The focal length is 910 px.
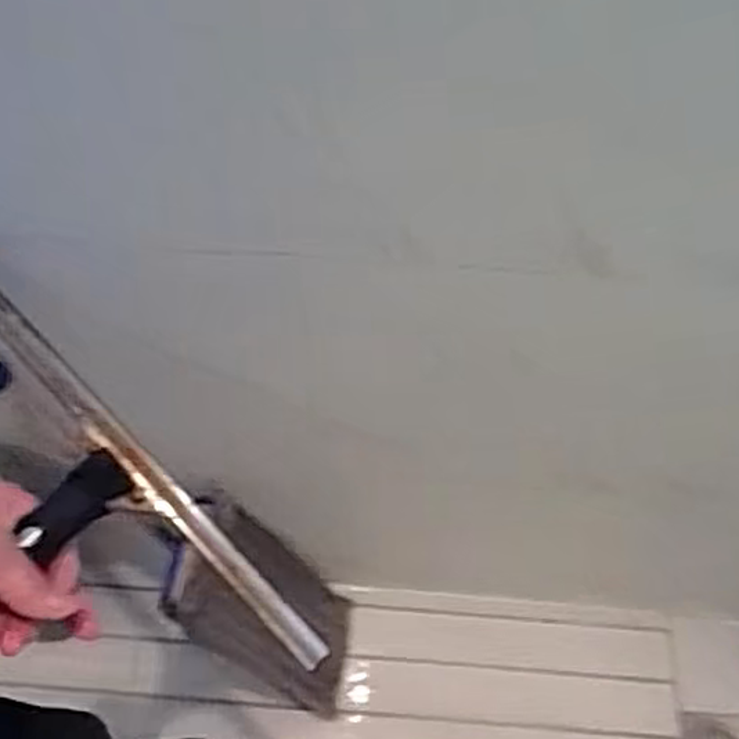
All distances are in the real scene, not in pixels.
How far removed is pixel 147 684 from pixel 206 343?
1.974 feet

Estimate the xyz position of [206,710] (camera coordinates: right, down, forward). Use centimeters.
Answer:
(-21.7, 45.5, 122.4)

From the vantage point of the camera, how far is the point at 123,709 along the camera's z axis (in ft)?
3.971

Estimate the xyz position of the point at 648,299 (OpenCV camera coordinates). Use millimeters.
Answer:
(240, -60, 783)

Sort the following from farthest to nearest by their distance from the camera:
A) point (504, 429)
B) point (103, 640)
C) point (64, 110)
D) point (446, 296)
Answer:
point (103, 640) > point (504, 429) > point (446, 296) > point (64, 110)

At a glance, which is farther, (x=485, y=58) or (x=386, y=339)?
(x=386, y=339)

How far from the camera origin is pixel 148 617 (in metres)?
1.277

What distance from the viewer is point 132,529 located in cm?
130.0

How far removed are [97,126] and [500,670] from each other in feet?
2.989

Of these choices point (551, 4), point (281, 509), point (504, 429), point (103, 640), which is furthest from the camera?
point (103, 640)

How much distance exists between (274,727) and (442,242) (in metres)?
0.780

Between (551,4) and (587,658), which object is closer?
(551,4)

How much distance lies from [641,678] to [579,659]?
0.284 ft

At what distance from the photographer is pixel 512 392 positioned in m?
0.910

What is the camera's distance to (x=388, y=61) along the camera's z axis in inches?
25.97

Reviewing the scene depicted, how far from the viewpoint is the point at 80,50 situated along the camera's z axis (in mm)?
650

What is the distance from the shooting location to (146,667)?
1.241 metres

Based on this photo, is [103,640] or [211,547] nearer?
[211,547]

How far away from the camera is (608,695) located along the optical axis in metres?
1.252

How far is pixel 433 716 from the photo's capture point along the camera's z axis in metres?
1.238

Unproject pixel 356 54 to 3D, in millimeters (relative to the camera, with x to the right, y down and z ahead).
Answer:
(-9, -225, 649)

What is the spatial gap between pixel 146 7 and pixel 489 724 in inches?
39.50

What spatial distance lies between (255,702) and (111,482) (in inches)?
31.08
